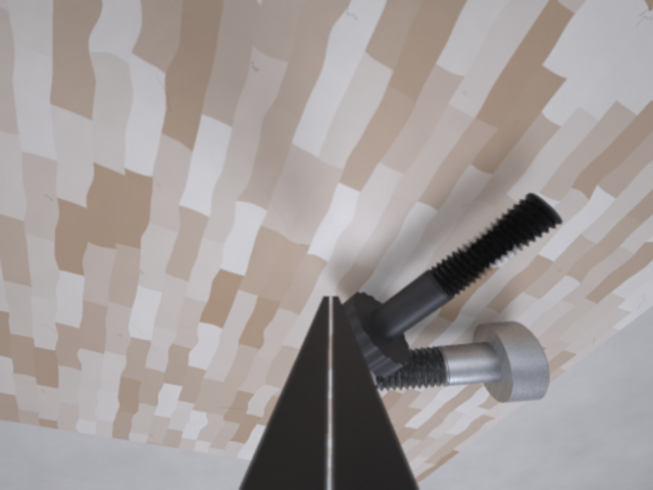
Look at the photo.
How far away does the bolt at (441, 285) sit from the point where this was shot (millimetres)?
About 121 mm.
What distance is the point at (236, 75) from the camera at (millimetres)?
About 101 mm.
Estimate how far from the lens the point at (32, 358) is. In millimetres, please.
About 169 mm.
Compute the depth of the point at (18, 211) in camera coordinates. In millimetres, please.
About 123 mm.
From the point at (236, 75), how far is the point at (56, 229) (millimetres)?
About 102 mm.
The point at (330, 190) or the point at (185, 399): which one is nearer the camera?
The point at (330, 190).
